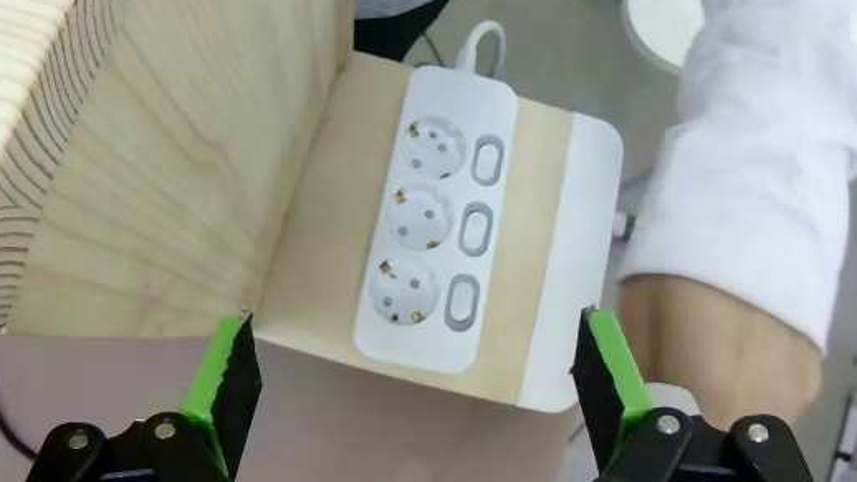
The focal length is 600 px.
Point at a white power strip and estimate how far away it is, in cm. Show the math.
Pixel: (427, 275)
Edges: (410, 364), (468, 74)
Size in pixels = √((468 - 410)² + (364 - 74)²) = 296 px
Physical size ≈ 17.4 cm
Distance = focal length · physical size / size in pixels = 600 · 17.4 / 296 = 35.3 cm
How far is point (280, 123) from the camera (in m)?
0.27
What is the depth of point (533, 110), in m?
0.40
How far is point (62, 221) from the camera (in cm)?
9.9
